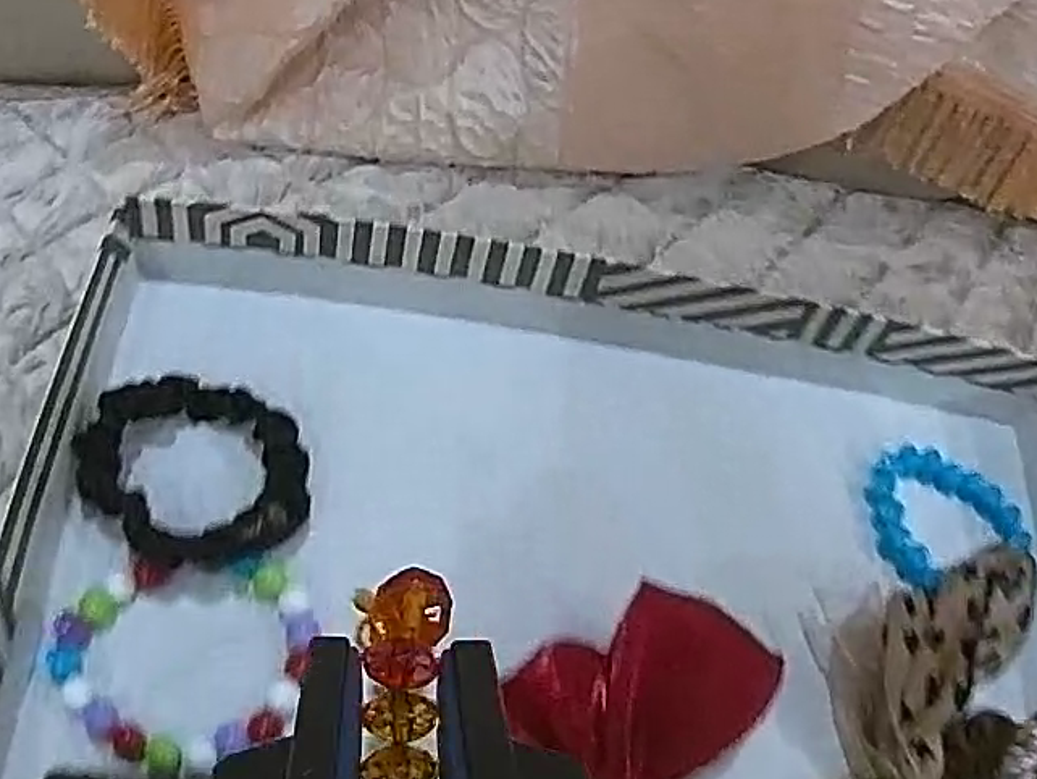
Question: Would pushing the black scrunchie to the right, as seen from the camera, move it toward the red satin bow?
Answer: yes

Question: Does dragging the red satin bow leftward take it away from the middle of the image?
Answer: no

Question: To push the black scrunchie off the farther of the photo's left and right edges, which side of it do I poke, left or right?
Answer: left

